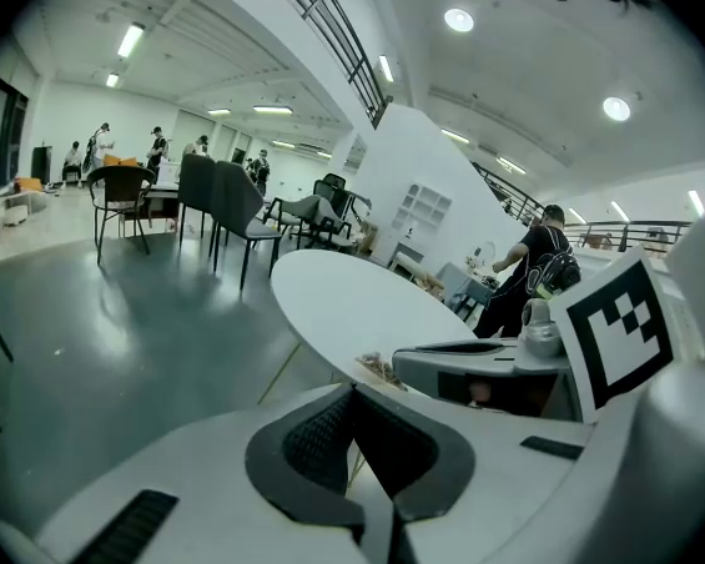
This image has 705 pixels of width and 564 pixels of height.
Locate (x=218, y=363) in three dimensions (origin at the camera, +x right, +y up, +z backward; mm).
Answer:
(-631, -381, -736)

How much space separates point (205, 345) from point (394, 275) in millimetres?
961

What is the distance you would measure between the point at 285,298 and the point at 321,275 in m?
0.13

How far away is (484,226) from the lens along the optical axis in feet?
11.83

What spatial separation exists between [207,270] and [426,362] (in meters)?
1.72

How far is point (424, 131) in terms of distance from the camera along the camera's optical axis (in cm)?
357.7

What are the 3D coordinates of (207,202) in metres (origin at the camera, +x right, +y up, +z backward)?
(-1.105, 0.621, -1.190)

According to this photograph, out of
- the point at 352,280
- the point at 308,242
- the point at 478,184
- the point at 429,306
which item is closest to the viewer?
the point at 352,280

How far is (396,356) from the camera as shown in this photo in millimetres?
157

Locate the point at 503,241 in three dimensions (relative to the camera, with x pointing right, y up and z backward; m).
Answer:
(3.376, 0.943, -3.562)

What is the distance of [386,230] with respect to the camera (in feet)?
13.16

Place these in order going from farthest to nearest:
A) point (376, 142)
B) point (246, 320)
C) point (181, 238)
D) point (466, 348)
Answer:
point (376, 142) > point (181, 238) > point (246, 320) > point (466, 348)

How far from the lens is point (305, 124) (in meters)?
3.93

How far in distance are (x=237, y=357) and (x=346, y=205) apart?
302.8cm

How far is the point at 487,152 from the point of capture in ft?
19.73

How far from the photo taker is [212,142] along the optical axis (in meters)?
4.00

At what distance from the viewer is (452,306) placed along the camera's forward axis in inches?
62.47

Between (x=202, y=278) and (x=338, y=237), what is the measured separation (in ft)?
4.82

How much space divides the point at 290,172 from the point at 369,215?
134.92 inches

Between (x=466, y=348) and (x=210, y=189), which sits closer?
(x=466, y=348)

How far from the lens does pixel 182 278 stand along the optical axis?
1094 mm

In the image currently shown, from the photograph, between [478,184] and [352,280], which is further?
[478,184]

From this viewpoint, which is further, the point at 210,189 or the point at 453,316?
the point at 210,189
